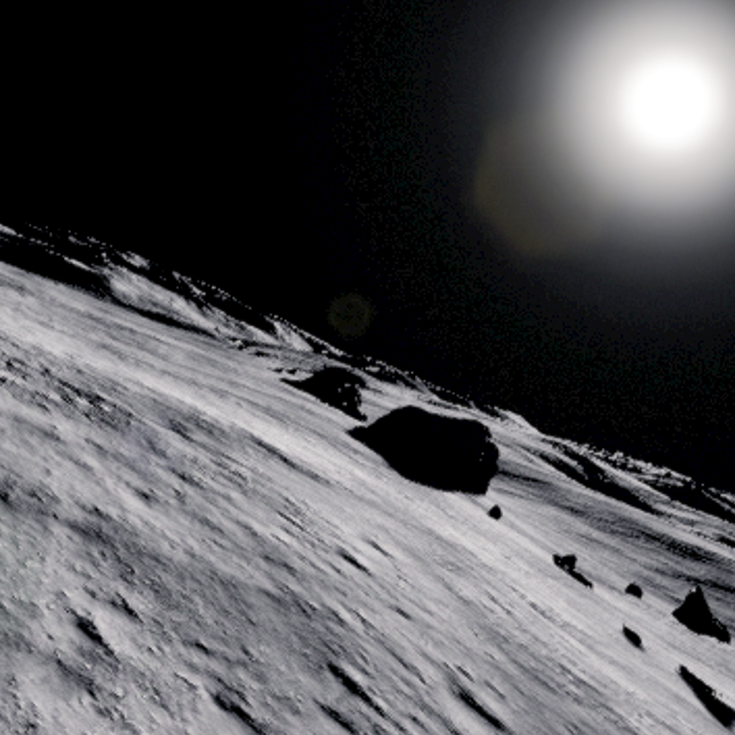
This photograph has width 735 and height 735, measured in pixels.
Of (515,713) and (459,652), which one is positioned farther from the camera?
(459,652)

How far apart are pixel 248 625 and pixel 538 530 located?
67.6 metres

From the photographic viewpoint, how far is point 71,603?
9086 millimetres

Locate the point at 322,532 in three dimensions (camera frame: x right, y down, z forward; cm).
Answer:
(-148, 500, 1983)

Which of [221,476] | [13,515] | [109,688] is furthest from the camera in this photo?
[221,476]

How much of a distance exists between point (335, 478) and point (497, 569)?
815 cm

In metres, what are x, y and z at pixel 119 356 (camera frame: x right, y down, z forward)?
(-17.79, -0.65, 44.94)

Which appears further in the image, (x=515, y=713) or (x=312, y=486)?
(x=312, y=486)

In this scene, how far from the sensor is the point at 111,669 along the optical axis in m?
8.22

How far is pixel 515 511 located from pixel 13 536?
2983 inches

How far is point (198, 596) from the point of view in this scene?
454 inches

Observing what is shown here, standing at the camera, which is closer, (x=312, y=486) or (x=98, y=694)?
(x=98, y=694)

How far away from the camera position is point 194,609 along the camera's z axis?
36.3 ft

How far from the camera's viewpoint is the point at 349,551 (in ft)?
63.6

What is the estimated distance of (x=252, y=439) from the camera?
3047cm

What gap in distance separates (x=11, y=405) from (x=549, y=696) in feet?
51.3

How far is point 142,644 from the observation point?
30.2 ft

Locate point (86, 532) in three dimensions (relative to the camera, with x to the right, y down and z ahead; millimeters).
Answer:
(-5186, 3064, 11462)

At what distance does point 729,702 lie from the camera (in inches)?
1333

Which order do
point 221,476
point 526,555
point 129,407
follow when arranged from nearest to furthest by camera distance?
point 221,476, point 129,407, point 526,555

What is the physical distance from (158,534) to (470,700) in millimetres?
7234

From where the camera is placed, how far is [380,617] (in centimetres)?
1551

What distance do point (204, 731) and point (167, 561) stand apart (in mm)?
4354
